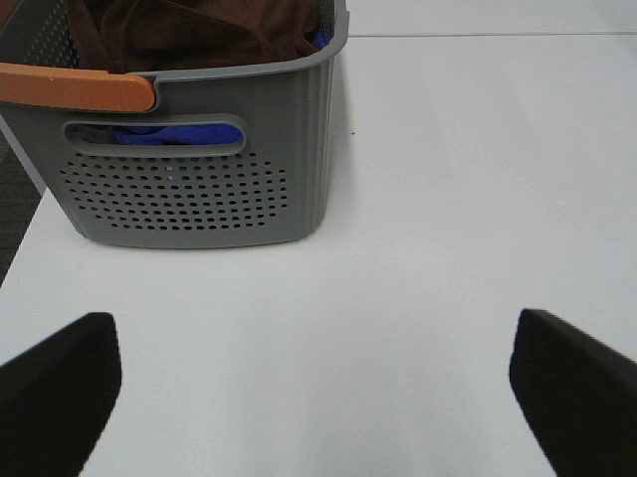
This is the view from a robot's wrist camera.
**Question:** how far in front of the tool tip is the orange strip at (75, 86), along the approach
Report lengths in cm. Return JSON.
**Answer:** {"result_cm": 20.3}

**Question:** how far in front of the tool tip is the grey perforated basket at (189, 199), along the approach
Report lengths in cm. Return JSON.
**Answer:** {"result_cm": 26.7}

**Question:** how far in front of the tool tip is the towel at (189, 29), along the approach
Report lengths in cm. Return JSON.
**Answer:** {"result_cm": 38.4}

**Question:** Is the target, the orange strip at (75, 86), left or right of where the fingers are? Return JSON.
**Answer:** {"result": "left"}

